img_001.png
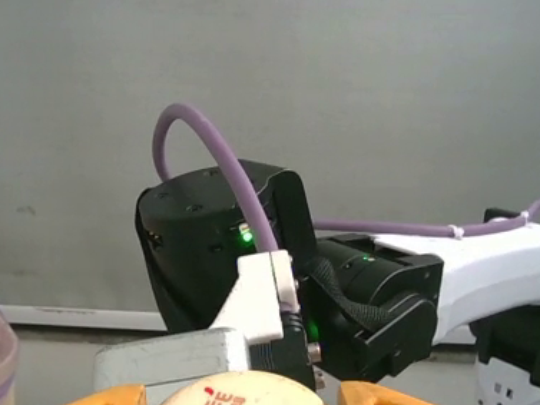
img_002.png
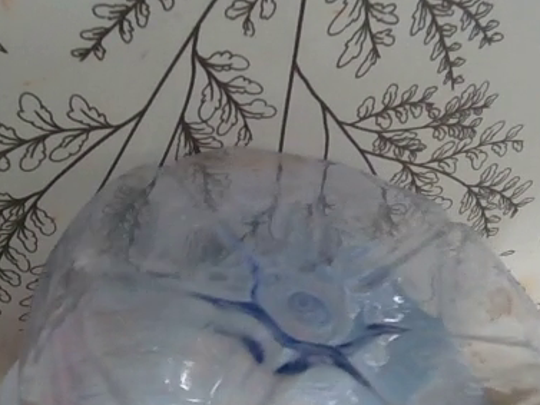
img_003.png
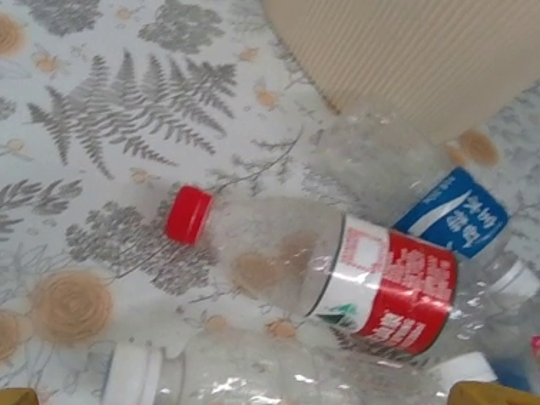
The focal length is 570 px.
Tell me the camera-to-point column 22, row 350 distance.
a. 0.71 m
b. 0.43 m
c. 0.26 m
c.
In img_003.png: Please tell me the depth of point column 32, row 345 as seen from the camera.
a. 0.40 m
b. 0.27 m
b.
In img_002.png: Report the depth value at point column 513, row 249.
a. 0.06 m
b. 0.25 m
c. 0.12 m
c.
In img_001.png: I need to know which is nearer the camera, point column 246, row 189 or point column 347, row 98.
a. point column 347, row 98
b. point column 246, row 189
b.
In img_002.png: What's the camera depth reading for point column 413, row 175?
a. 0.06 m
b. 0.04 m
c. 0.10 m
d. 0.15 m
c.
